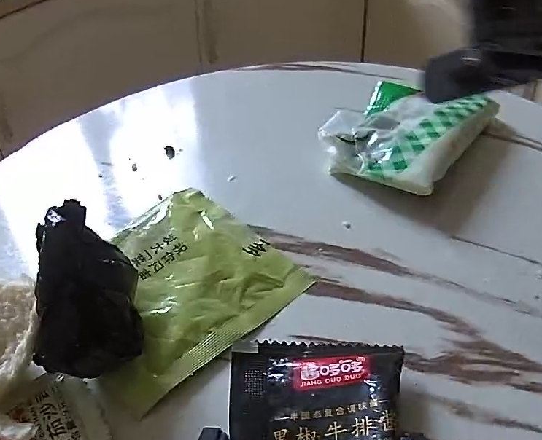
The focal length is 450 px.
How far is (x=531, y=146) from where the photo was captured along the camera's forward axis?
261mm

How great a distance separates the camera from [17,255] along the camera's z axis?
0.197 metres

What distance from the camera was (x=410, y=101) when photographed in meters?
0.254

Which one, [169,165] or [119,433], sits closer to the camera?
[119,433]

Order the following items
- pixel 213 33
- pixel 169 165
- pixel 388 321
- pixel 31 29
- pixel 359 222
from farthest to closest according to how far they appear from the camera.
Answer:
pixel 213 33, pixel 31 29, pixel 169 165, pixel 359 222, pixel 388 321

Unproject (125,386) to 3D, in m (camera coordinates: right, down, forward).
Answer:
(-0.047, 0.050, 0.135)

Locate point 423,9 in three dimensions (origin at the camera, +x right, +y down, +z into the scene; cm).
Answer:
(29.7, -45.7, 86.5)

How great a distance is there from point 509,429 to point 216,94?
278mm

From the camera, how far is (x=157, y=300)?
15.9 cm

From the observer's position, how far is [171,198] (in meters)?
0.203

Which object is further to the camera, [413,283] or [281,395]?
[413,283]

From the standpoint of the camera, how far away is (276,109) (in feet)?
0.963

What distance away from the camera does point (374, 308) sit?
6.20 inches

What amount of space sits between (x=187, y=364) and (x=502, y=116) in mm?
268

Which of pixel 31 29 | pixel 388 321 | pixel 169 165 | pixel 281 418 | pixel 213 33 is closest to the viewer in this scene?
pixel 281 418

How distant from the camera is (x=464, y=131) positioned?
23.1 centimetres

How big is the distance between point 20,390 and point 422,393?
0.429ft

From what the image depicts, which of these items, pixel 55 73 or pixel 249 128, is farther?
pixel 55 73

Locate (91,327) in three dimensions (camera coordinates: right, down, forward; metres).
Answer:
(-0.055, 0.030, 0.132)

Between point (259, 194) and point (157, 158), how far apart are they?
72 mm

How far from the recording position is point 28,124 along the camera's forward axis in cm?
74.2

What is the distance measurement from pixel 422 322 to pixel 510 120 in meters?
0.207

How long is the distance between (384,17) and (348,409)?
1026 millimetres
